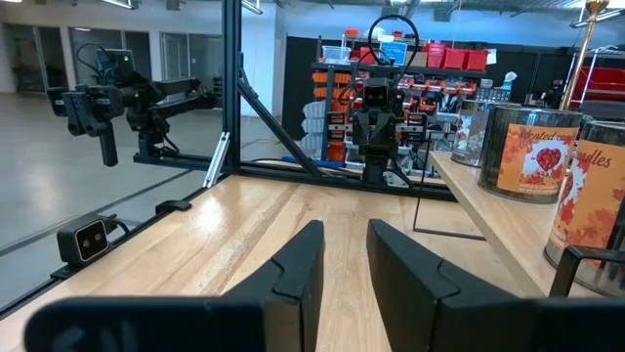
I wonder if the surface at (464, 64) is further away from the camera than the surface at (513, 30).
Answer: No.
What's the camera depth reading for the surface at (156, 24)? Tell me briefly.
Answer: 4.32 m, roughly.
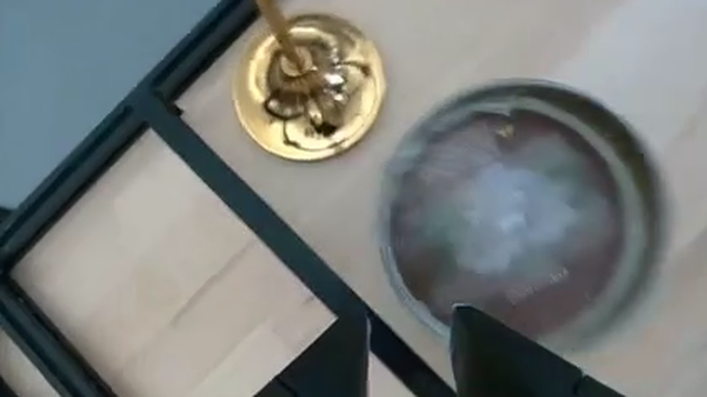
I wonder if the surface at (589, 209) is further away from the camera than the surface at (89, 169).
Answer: No.
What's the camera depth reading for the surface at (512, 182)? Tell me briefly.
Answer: 0.22 m, roughly.
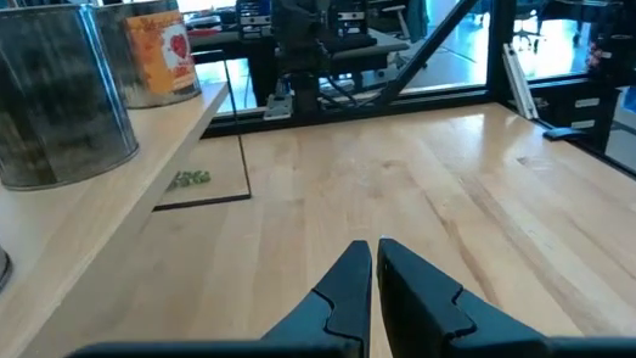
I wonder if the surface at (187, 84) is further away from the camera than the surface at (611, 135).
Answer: No.
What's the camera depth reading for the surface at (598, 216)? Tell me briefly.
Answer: 0.37 m, roughly.
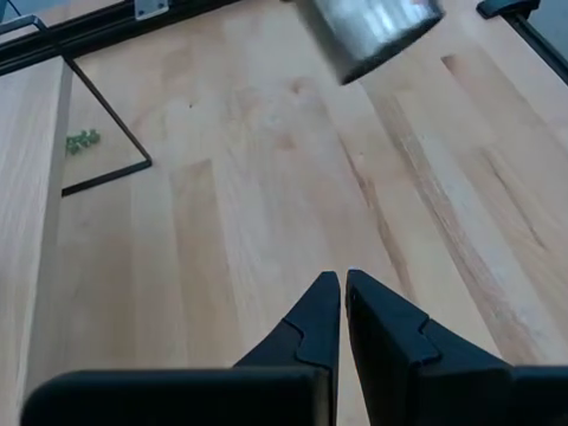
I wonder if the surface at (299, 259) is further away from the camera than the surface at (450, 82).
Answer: No.
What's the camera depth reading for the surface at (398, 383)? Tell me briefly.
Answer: 0.06 m, roughly.
